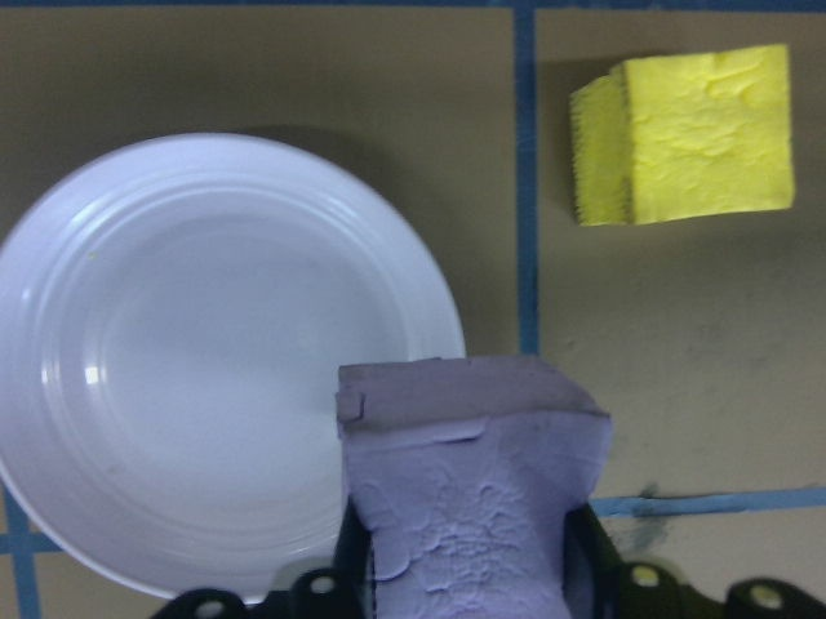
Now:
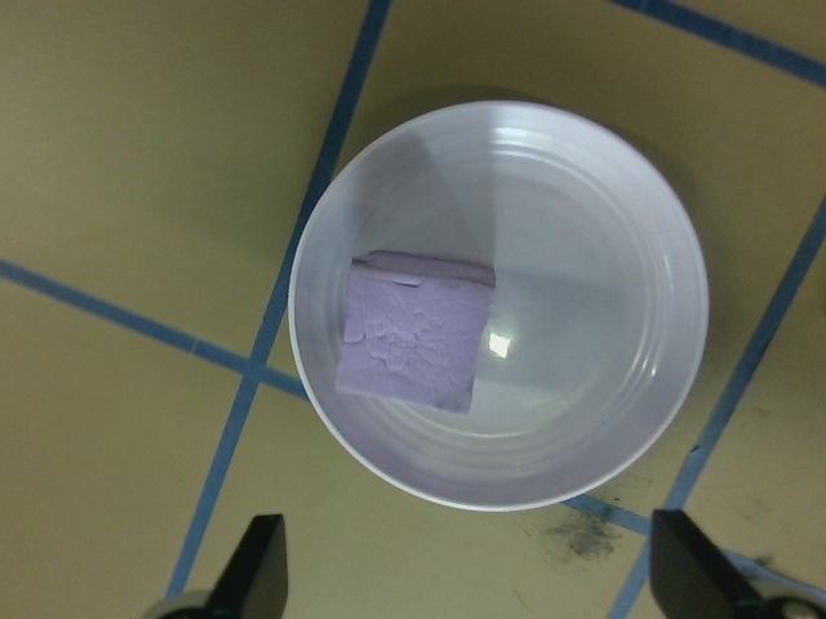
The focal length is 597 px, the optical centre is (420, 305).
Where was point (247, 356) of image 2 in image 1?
[5, 532]
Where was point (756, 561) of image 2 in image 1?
[642, 495]
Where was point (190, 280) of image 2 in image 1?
out of view
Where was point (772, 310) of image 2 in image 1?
[523, 241]
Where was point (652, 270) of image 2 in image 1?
[377, 255]
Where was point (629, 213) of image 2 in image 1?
[323, 208]
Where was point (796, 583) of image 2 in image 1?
[689, 499]
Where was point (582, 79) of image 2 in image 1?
[218, 94]
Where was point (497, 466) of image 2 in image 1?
[323, 527]
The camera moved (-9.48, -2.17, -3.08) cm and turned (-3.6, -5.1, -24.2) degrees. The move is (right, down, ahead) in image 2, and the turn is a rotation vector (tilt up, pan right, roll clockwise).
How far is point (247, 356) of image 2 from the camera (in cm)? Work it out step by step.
Match in image 1: (5, 532)
Lens distortion: small
Corrected for the turn = (5, 532) rotated by (3.6, 5.1, 24.2) degrees = (39, 315)
Disparity in x = 39 - 247 = -208 px
Pixels from centre = 39 - 420 = -381 px
Depth = (focal length * move right - pixels from centre * move ahead) / disparity = (597 * (-9.48) - (-381) * (-3.08)) / (-208) = (-5659.56 - 1173.48) / (-208) = -6833.04 / (-208) = 32.9 cm
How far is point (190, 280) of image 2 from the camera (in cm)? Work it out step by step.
Match in image 1: out of view, so can't triangulate
Depth by eye: about 31.8 cm
